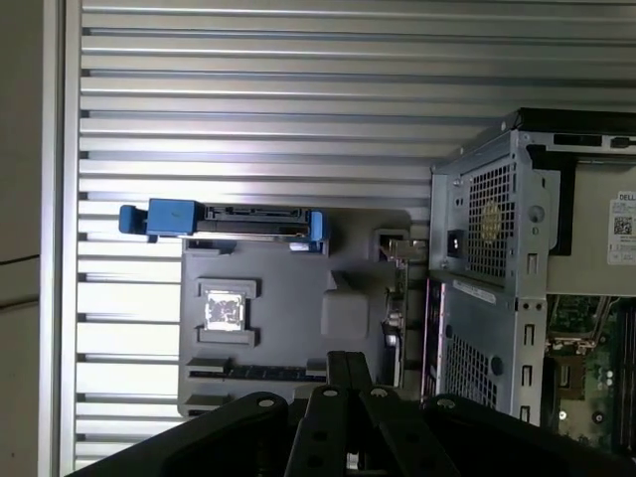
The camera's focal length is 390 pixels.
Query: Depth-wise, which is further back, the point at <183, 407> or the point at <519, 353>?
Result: the point at <183, 407>
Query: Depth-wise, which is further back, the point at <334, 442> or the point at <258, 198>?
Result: the point at <258, 198>
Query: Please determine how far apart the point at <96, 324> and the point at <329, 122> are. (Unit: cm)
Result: 29.9 cm
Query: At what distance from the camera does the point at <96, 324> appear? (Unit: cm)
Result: 38.0 cm
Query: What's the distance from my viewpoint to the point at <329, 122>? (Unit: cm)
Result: 37.7 cm
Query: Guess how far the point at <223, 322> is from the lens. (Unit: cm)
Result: 35.9 cm
